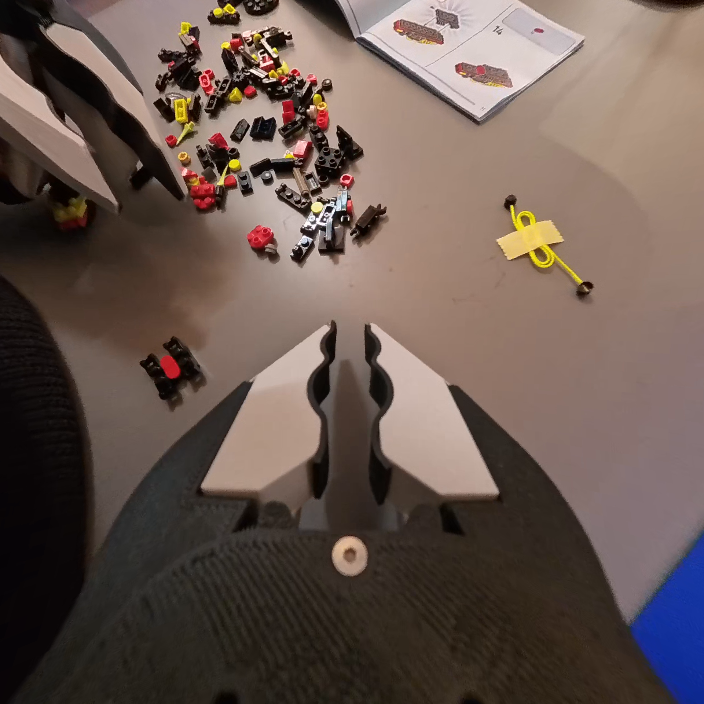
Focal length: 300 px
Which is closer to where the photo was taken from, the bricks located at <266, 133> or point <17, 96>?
Between point <17, 96> and the bricks located at <266, 133>, the nearer to the camera turns out to be point <17, 96>.
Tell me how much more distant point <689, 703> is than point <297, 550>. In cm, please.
The front-to-back separation from point <297, 550> back to point <689, 703> is 3.8 cm.
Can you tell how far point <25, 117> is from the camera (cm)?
Point <25, 117> sits 12.2 cm from the camera.
